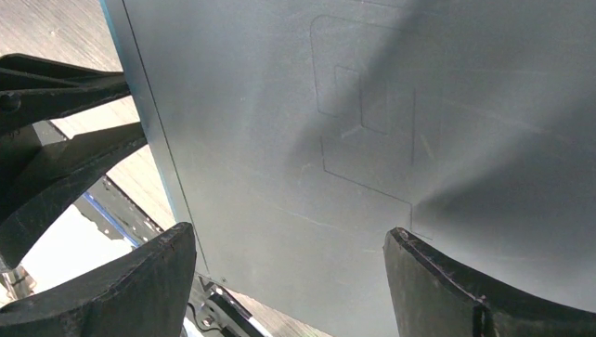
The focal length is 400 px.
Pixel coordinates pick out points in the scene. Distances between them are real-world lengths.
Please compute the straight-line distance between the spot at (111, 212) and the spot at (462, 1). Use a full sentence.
The straight-line distance between the spot at (111, 212) and the spot at (462, 1) is 41 centimetres.
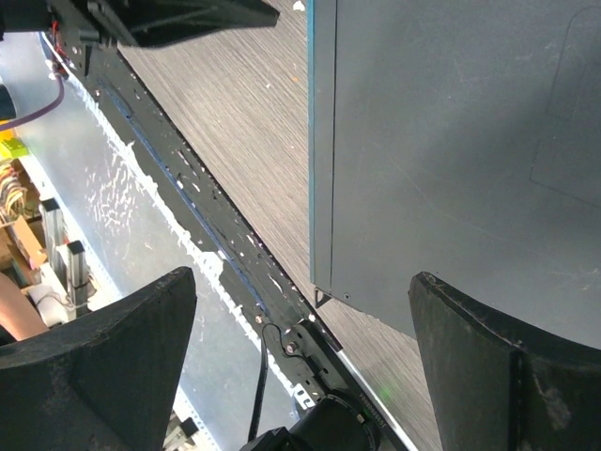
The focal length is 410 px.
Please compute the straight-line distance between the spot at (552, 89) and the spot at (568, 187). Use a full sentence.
The straight-line distance between the spot at (552, 89) and the spot at (568, 187) is 4 centimetres.
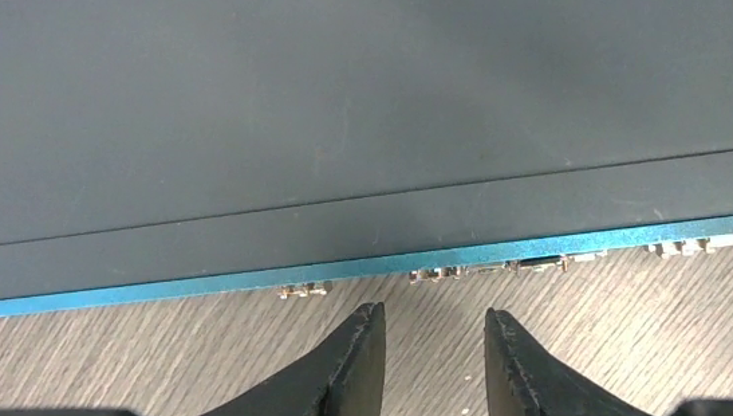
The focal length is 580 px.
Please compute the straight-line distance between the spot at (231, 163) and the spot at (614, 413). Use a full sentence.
The straight-line distance between the spot at (231, 163) and the spot at (614, 413) is 12 centimetres.
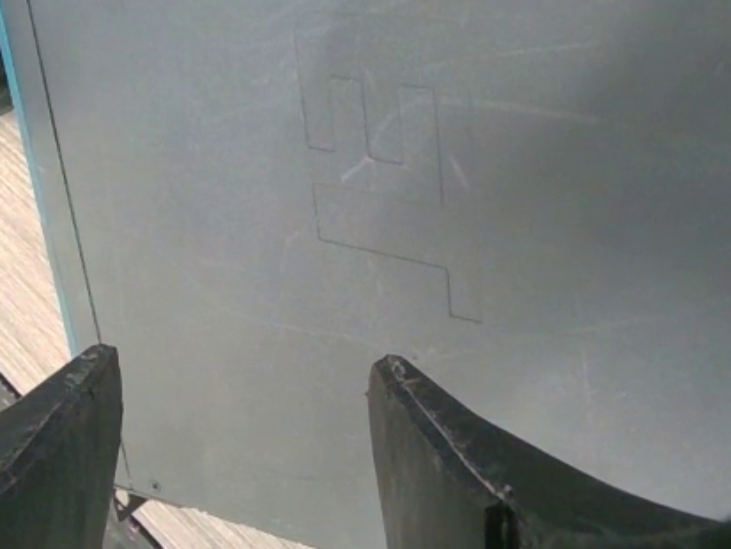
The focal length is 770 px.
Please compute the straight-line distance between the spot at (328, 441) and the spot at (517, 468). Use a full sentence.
The straight-line distance between the spot at (328, 441) and the spot at (517, 468) is 16 centimetres.
